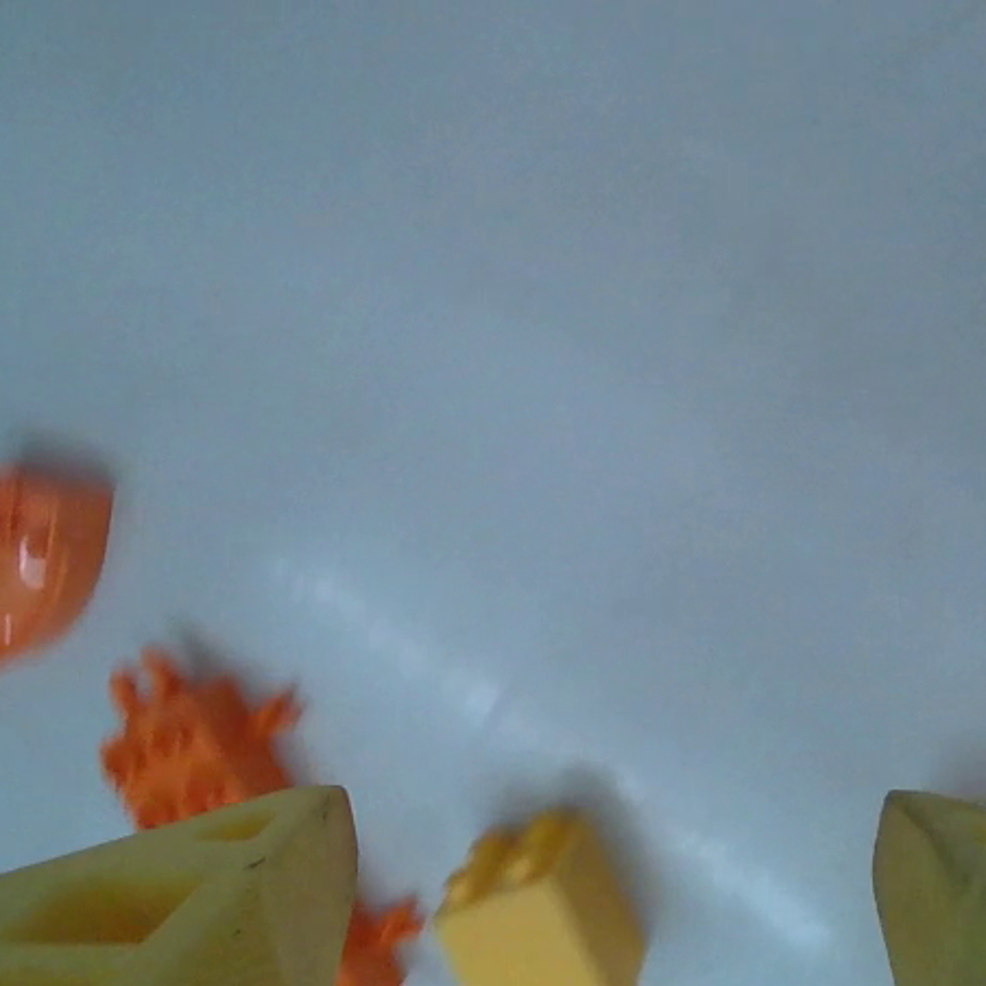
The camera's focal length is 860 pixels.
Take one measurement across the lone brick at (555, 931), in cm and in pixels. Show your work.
True span ≈ 4.5 cm
Opposite edges: (460, 977), (631, 895)
Span in the image = √((631 − 460)² + (977 − 895)²) = 190 px
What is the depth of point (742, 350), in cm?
19.2
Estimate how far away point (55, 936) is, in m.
0.066
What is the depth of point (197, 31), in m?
0.209
